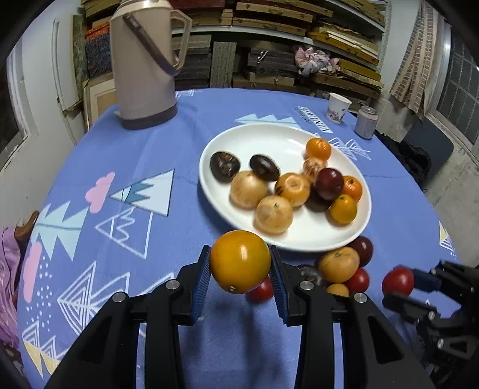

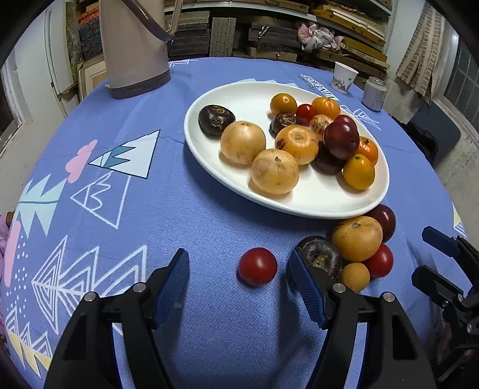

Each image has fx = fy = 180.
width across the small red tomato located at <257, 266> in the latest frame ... 1 inch
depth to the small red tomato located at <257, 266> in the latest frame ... 5 inches
